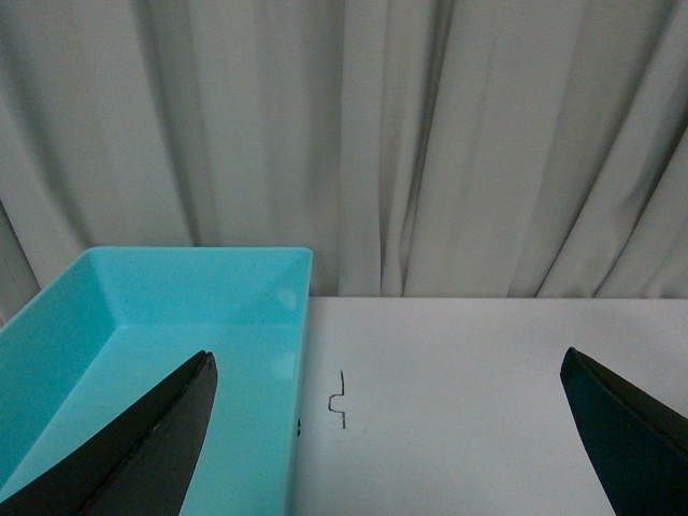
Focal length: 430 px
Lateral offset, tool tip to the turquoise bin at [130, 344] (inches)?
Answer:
left 9.6 inches
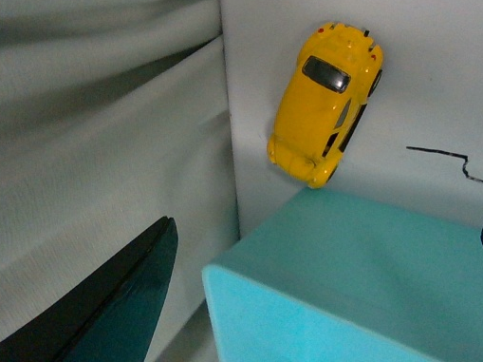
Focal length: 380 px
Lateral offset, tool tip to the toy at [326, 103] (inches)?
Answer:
right 0.5 inches
